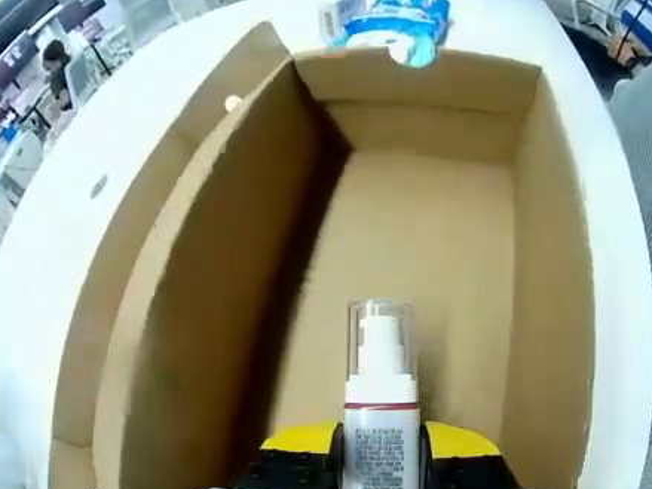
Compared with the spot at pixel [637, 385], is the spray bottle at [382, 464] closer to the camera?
yes
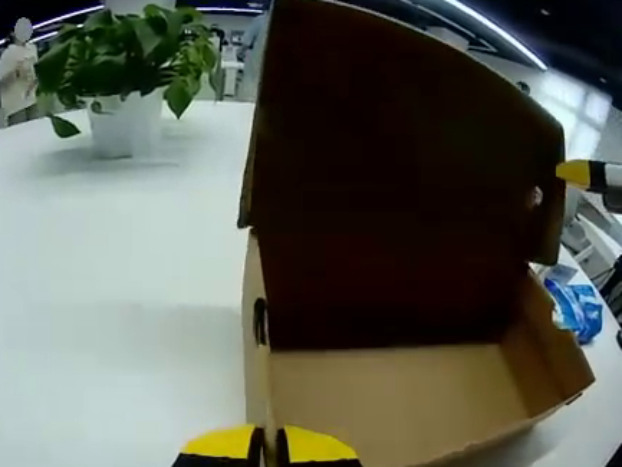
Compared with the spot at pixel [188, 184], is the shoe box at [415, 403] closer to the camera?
yes
